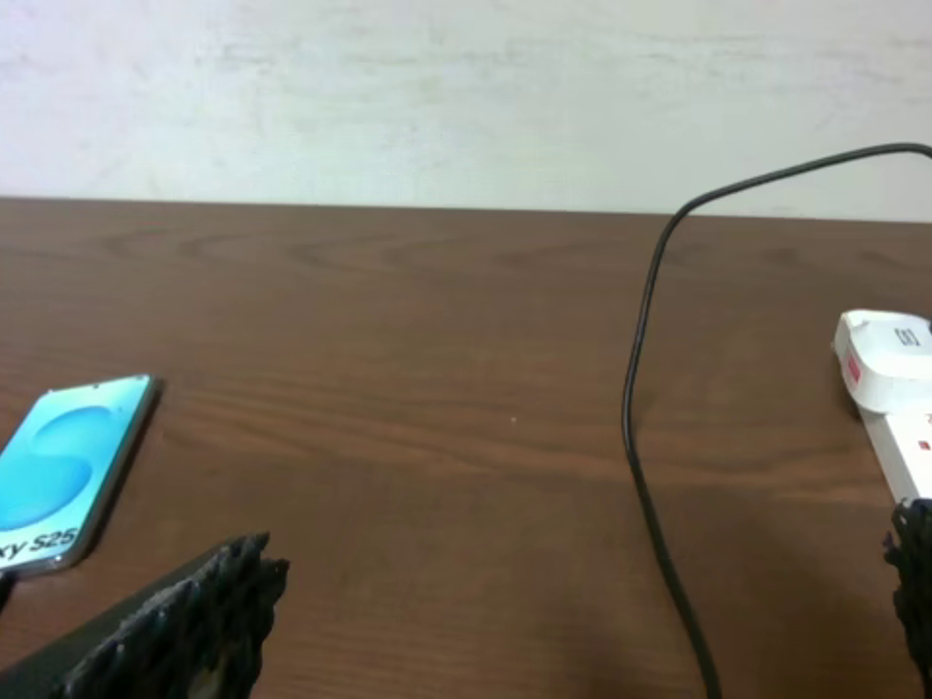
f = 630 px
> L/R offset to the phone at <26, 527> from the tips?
Probably 26.0 cm to the left.
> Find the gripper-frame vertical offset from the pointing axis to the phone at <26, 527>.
It's 13.4 cm down.
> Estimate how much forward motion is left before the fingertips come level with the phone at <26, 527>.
That'd be 16.4 cm.
